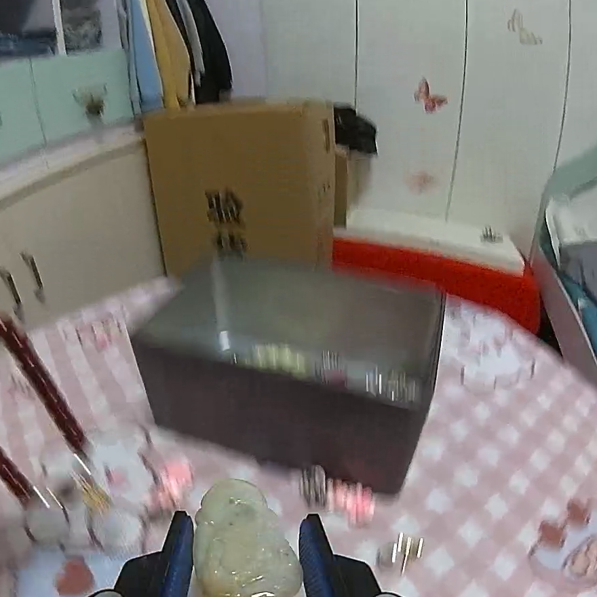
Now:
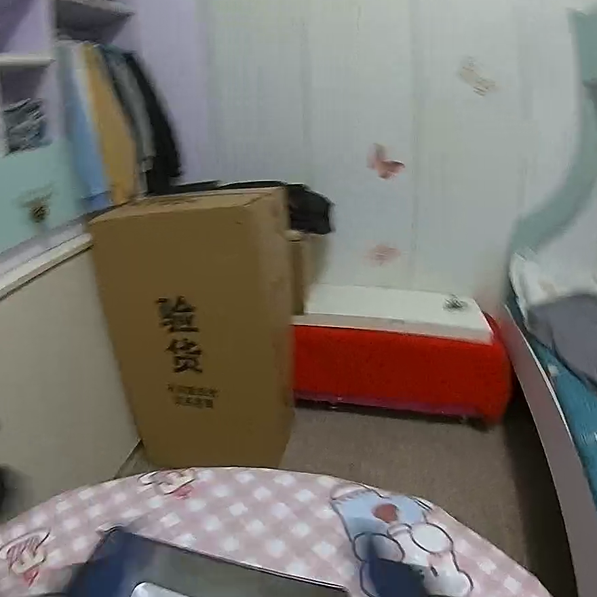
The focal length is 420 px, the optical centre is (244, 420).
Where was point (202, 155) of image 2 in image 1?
[250, 73]
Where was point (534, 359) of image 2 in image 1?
[563, 292]
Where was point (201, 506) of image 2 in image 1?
hidden
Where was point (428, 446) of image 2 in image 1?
hidden
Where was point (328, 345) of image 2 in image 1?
[366, 258]
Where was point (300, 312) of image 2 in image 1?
[342, 224]
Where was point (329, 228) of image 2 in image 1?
[373, 149]
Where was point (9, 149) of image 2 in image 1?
[67, 50]
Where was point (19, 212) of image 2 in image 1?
[75, 105]
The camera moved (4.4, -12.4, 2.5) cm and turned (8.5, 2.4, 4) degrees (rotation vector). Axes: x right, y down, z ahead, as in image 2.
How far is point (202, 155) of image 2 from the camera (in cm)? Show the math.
In image 1: (250, 73)
Lens distortion: too large to triangulate
Depth ~ 130.0 cm
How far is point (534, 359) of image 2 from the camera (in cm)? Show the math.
In image 1: (563, 292)
Lens distortion: too large to triangulate
Depth ~ 102.9 cm
